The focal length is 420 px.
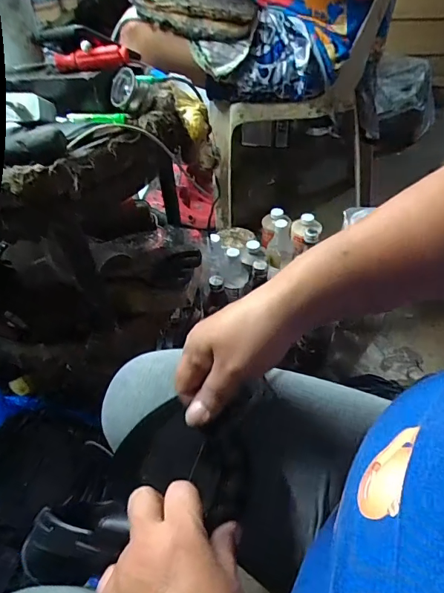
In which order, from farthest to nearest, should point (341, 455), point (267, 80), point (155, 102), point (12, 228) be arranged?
point (267, 80) → point (155, 102) → point (12, 228) → point (341, 455)

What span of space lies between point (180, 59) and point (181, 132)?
40.3 cm

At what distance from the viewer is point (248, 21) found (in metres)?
0.807

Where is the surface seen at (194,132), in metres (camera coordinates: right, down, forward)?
(-0.037, -0.215, 0.554)

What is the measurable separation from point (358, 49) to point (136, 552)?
956 millimetres

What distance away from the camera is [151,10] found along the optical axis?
809 millimetres

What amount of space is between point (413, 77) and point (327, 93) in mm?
734

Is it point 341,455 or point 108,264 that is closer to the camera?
point 341,455

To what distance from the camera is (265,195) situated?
1.361m

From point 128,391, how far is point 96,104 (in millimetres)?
370

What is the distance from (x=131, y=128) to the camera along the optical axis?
47.7 cm

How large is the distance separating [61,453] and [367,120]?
1.020m

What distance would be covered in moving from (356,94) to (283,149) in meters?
0.606

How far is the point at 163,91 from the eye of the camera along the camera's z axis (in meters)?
0.553

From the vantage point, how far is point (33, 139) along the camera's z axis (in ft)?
1.419

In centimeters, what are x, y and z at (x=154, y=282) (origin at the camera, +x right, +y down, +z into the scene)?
(-9.9, -2.0, 62.3)

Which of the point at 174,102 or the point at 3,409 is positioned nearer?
the point at 174,102

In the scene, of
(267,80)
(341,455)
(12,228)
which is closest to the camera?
(341,455)

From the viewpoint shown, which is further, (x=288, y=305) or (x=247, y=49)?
(x=247, y=49)

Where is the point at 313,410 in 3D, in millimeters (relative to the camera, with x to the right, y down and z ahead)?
(77, 96, 354)

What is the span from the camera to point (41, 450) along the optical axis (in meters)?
0.762

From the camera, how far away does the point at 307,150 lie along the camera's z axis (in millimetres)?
1607

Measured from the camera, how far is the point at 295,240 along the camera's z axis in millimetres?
1032
